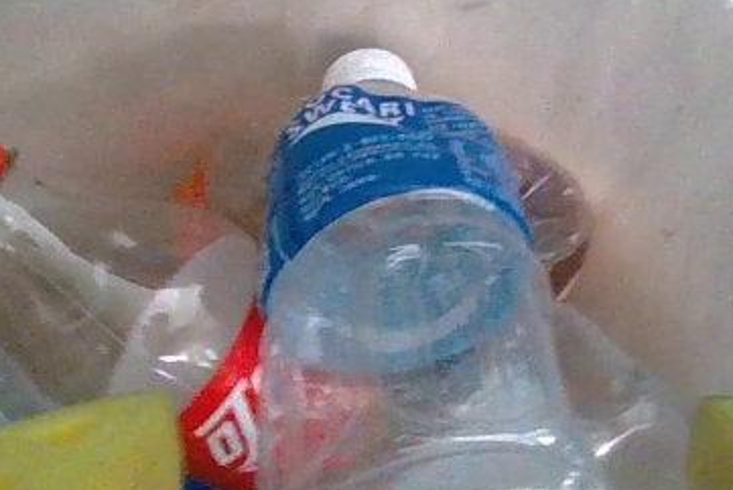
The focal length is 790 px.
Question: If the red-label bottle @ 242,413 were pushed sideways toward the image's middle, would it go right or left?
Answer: Right

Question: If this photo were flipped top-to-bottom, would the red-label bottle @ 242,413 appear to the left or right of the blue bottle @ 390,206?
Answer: Left

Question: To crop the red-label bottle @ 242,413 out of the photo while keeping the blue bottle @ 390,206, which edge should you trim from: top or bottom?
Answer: Bottom

